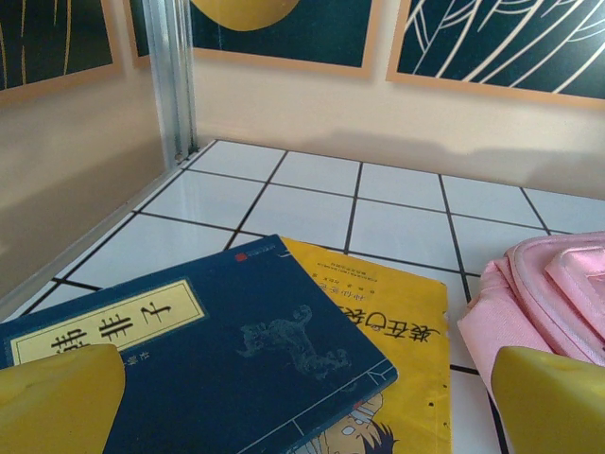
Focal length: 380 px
Can you tell how far the spot at (578, 236) is from the camera (millimeters)?
Answer:
280mm.
What is the depth value of the spot at (267, 420) (millimeters)?
Answer:
174mm.
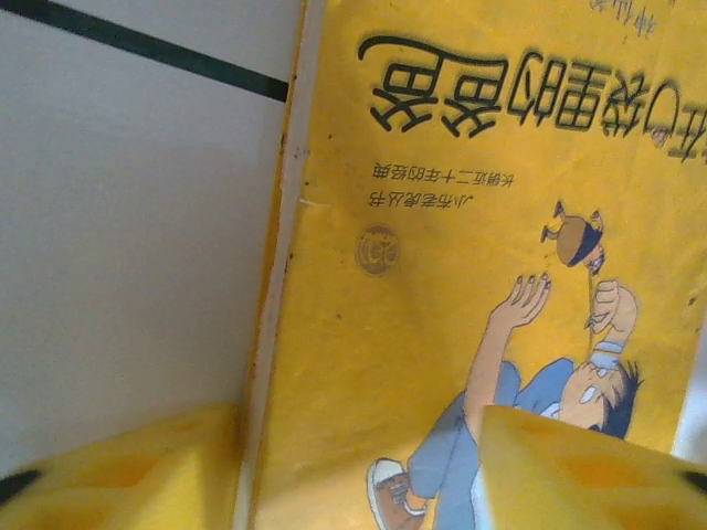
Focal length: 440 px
Can you tell how far the spot at (446, 223) is from the camera (millimeters)?
Answer:
92mm.
What is the depth value of the spot at (620, 208) (millimeters)?
Answer:
118mm.
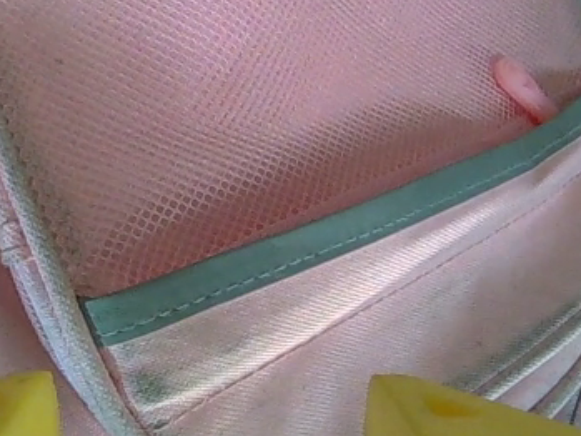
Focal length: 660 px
Can you tell how far the spot at (303, 428) is from the camera (millimeters)?
Answer:
148mm.
What is the depth value of the spot at (84, 288) (millimeters)?
Answer:
121mm.
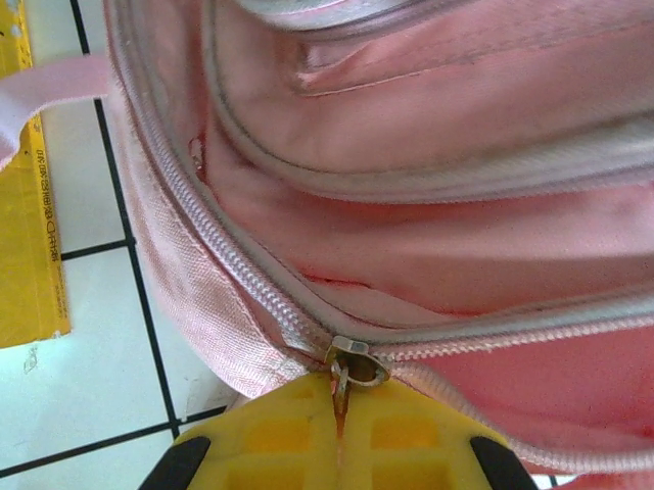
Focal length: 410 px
Can you tell how far the spot at (148, 420) is from the camera (millimeters)?
Answer:
212mm.
What is the depth value of the spot at (311, 334) (millimeters)?
Answer:
101mm.
